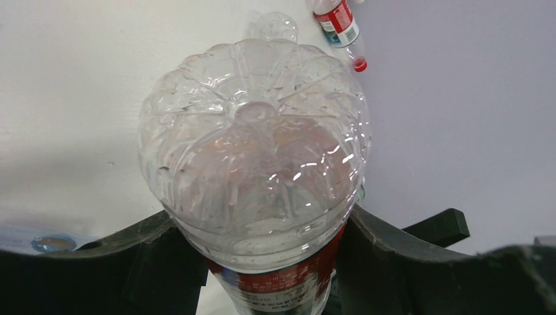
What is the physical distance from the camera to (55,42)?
23.0 centimetres

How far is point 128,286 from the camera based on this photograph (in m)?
0.067

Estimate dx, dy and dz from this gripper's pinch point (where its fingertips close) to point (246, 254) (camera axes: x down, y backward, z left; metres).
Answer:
(0.012, 0.063, 0.006)

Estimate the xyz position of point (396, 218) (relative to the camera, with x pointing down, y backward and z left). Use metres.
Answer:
(0.148, -0.722, -0.292)

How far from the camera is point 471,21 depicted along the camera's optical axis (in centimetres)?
58.8

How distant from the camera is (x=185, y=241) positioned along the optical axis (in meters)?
0.103

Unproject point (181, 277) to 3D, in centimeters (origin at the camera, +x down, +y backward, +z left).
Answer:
(4.2, -10.0, 3.5)

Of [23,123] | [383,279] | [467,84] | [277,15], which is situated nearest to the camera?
[383,279]

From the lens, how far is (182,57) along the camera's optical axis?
32.6 centimetres

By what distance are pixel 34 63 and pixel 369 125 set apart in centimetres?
65.8

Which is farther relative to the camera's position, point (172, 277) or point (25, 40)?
point (25, 40)

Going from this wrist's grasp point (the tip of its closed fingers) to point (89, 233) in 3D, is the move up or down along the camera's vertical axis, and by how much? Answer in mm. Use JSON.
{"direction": "down", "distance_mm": 48}

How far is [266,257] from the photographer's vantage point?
8.7 centimetres

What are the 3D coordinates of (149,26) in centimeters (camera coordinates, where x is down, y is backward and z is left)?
(-14.0, -29.5, 13.9)

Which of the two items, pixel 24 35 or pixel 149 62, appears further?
pixel 149 62

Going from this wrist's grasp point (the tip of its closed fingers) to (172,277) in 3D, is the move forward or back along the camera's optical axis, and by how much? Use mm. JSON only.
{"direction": "back", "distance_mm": 57}

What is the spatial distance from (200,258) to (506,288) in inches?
4.21

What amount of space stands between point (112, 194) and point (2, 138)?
8.8 cm

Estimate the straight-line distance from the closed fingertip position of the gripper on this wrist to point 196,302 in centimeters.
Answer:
6.1

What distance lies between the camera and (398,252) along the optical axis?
6.5 centimetres

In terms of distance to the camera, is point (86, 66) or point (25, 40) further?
point (86, 66)

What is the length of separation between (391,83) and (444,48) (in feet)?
0.422

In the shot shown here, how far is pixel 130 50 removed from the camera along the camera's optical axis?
0.914 ft

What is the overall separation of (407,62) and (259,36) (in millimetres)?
411

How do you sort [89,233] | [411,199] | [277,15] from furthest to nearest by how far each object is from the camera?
[411,199] → [277,15] → [89,233]

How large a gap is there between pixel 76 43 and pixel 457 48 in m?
0.680

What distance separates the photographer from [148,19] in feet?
0.965
